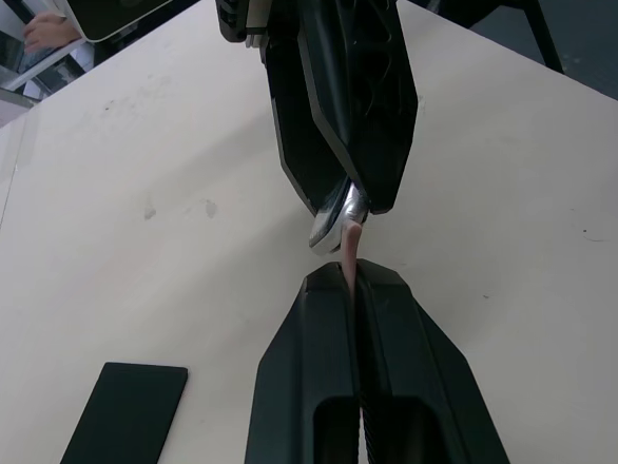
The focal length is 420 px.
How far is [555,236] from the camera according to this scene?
0.164 m

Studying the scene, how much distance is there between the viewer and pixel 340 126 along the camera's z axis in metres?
0.092

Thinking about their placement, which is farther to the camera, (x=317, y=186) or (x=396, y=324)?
(x=317, y=186)

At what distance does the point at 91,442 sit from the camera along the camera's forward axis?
18.8 cm

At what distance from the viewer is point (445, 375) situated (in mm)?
64

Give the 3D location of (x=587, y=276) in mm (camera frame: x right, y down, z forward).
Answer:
(103, 17, 150)

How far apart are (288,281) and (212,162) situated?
0.133m

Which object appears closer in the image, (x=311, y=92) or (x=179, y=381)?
(x=311, y=92)

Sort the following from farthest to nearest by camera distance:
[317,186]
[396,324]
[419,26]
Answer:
[419,26] → [317,186] → [396,324]

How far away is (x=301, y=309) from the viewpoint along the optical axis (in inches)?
2.93

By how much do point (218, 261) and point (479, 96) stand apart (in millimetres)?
174

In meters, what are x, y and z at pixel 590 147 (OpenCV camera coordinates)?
(0.126, -0.038, 0.182)

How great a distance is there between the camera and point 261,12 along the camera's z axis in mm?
134

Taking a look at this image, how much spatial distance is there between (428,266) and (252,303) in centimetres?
8.7

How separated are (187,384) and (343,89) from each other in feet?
0.521

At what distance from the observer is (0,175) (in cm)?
46.4

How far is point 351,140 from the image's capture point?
92 mm

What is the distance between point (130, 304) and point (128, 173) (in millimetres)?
142

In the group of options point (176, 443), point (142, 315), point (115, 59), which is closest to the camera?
point (176, 443)

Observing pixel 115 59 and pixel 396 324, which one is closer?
pixel 396 324

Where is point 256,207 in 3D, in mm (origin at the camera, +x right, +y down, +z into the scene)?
(-31, -15, 249)

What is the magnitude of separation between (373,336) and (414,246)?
126 mm

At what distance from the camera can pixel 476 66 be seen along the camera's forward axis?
0.247 metres
